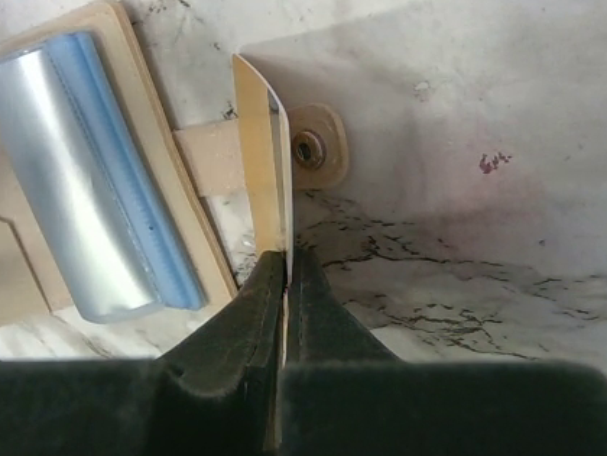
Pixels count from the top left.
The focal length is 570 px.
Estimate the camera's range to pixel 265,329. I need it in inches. It's roughly 3.7 in from the lens.
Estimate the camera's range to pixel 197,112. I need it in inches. It's roughly 6.4 in from the lens.
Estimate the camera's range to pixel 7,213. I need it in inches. It's roughly 8.5 in from the lens.
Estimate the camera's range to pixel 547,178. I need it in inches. It's roughly 4.6 in from the lens.
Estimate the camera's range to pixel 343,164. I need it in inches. It's roughly 5.7 in from the lens.
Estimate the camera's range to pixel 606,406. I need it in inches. It's roughly 1.3 in from the lens.
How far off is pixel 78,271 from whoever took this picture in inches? Its depth is about 7.8 in.
